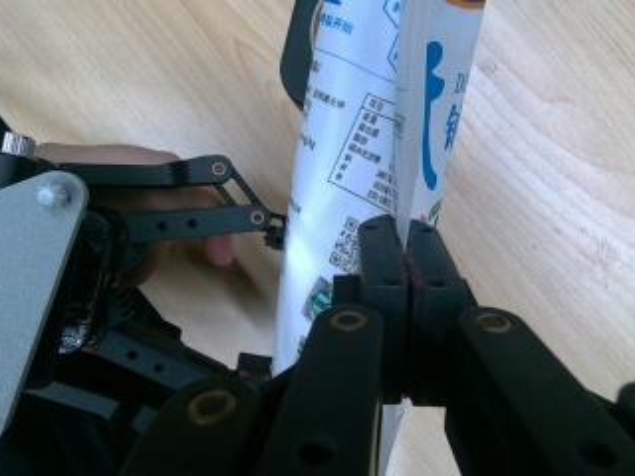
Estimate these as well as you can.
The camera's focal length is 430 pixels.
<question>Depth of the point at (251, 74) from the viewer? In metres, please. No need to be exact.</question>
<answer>0.26 m.</answer>
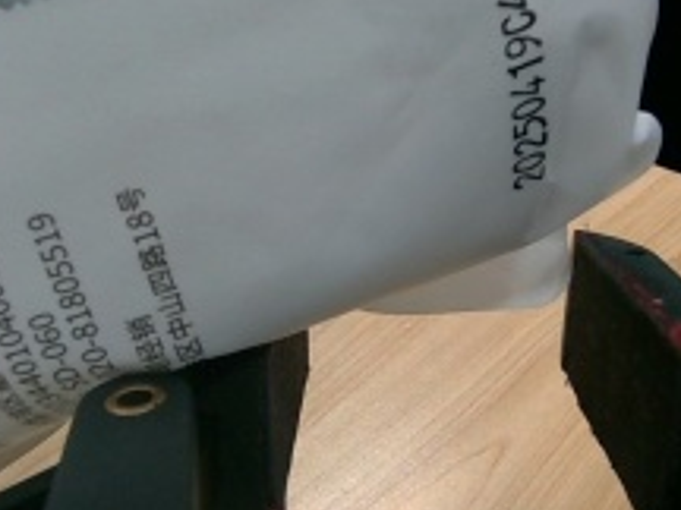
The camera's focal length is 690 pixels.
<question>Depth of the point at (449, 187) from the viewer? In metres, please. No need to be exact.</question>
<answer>0.06 m.</answer>
